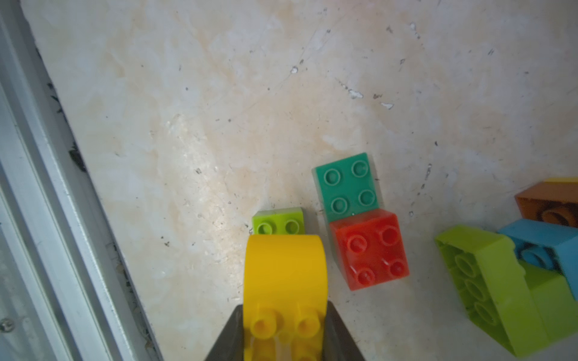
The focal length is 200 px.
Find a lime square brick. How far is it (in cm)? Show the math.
Location: (278, 222)
Edge pixels: (251, 221), (303, 220)
Size in the image = √((303 − 251)² + (221 − 220)²) = 52 px
Physical size ≈ 3.1 cm
Depth = focal length × physical size ÷ size in the image = 200 × 3.1 ÷ 52 = 11.9 cm
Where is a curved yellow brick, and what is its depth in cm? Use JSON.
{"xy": [286, 271], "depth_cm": 7.2}
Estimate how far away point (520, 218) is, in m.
0.133
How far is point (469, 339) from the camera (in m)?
0.140
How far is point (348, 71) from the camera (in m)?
0.132
